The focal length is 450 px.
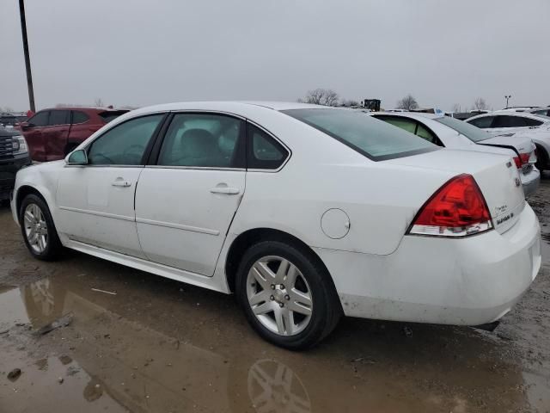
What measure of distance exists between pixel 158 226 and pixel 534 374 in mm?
2497

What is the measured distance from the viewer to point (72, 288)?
3.79 m

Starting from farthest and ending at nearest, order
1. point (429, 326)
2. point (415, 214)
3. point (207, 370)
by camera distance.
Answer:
point (429, 326) > point (207, 370) > point (415, 214)

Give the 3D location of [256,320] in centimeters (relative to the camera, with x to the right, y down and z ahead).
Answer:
(-12, 72, 288)

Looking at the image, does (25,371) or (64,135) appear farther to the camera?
(64,135)

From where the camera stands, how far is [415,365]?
8.74 ft

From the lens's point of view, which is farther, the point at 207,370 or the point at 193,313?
the point at 193,313

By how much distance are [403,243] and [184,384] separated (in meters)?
1.40

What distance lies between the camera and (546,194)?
8.12m

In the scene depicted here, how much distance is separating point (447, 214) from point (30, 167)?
4.00 metres

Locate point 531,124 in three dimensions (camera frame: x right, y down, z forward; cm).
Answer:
(605, -194, 1070)

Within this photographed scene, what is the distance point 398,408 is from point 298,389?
0.52m

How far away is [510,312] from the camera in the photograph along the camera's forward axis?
3.29 meters

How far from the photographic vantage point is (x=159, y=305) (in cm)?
348

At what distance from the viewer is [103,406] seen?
2303 millimetres

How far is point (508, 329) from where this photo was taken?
3049 mm

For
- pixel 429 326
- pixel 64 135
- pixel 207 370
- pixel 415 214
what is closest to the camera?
pixel 415 214

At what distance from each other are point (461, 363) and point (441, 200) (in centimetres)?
112

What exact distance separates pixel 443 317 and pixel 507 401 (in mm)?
556

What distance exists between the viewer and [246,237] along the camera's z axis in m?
2.83

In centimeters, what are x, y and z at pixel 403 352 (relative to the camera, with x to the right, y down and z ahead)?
(79, 90, 280)

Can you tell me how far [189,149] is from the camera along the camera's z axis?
3199 mm

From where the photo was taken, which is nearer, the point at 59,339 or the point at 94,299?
the point at 59,339
